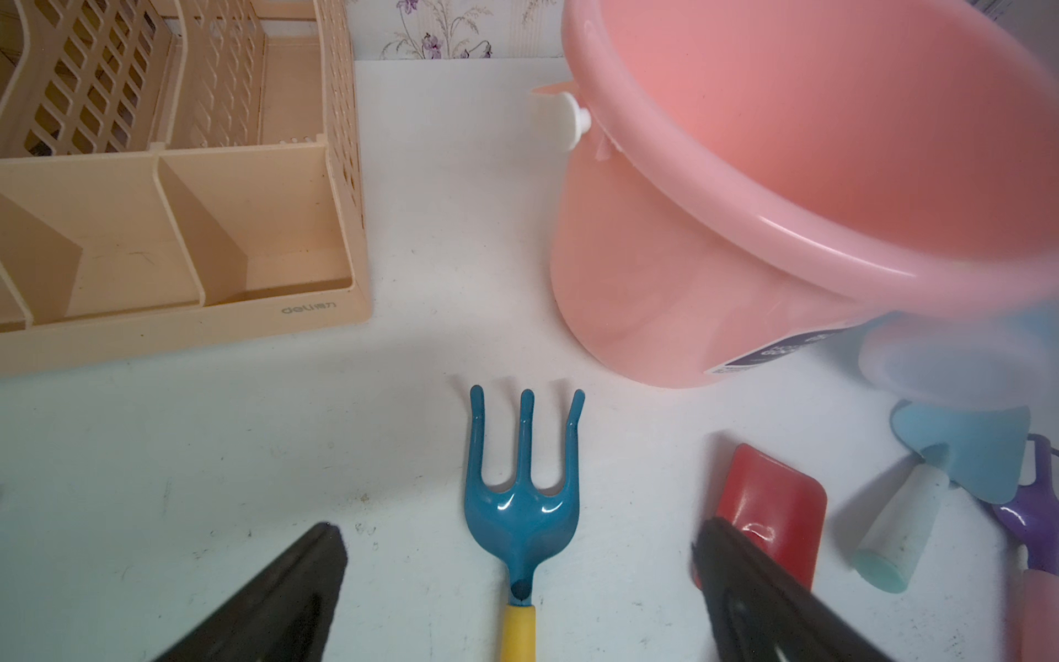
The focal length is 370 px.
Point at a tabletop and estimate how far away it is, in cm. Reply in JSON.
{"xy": [171, 459], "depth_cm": 21.9}
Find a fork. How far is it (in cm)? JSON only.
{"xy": [522, 503], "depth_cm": 22.7}
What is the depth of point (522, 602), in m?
0.201
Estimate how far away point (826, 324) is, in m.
0.153
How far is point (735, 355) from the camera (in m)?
0.190
